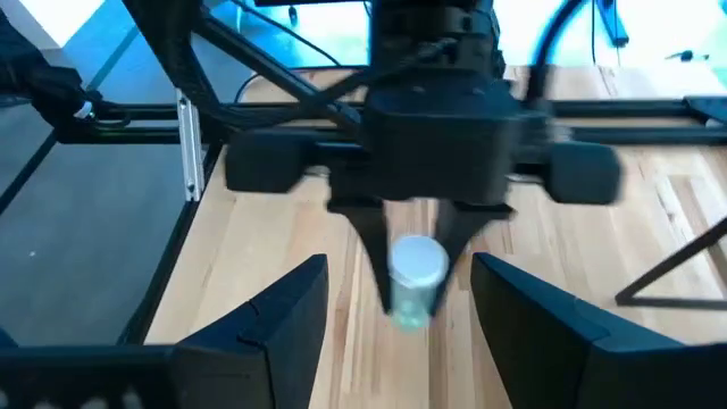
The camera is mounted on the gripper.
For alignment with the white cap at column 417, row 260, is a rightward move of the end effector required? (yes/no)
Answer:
yes
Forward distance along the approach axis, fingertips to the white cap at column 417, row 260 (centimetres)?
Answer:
5.7 centimetres
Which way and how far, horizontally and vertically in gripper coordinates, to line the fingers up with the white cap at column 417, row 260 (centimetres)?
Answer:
1.1 centimetres to the right and 2.9 centimetres down
